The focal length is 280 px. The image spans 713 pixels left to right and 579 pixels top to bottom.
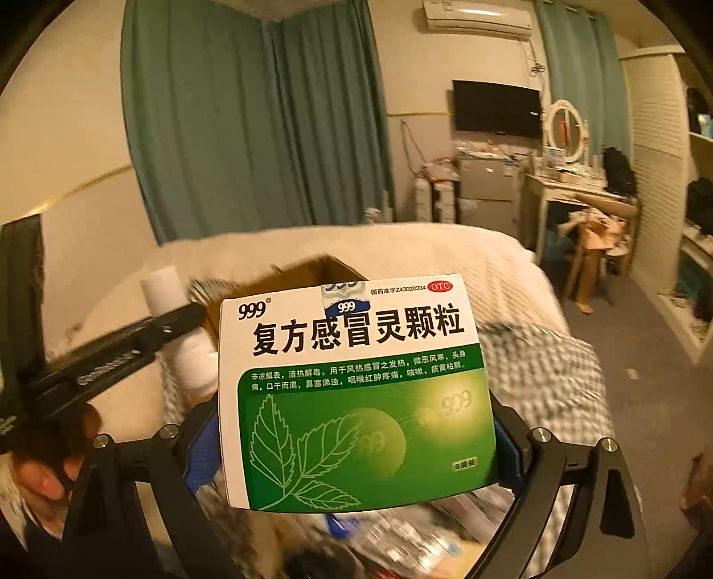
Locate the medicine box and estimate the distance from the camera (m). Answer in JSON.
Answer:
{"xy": [357, 392], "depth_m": 0.082}

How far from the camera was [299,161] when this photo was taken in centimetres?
230.0

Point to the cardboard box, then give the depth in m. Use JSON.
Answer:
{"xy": [312, 270], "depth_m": 0.481}

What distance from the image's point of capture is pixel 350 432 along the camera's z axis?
7.7 cm

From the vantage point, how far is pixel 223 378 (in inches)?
3.30

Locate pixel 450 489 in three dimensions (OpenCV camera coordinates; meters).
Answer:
(0.030, 0.060, 0.067)

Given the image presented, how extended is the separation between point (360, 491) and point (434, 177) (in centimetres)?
196.7

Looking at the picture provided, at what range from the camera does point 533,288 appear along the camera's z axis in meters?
0.469

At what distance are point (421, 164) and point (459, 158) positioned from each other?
42.8cm

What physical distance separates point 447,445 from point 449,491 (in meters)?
0.016

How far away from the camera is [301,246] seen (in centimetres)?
72.9

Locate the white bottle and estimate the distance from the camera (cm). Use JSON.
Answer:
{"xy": [194, 364], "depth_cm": 17.0}

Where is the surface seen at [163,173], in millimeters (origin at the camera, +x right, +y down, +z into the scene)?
(-981, -634, 1035)

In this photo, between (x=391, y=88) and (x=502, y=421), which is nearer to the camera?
(x=502, y=421)

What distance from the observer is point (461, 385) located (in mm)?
82

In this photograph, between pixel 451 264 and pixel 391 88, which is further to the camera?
pixel 391 88

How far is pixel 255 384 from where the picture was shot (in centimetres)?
8.3

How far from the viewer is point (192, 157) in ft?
3.955

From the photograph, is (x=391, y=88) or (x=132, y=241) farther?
(x=391, y=88)

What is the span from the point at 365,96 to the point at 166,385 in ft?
7.864
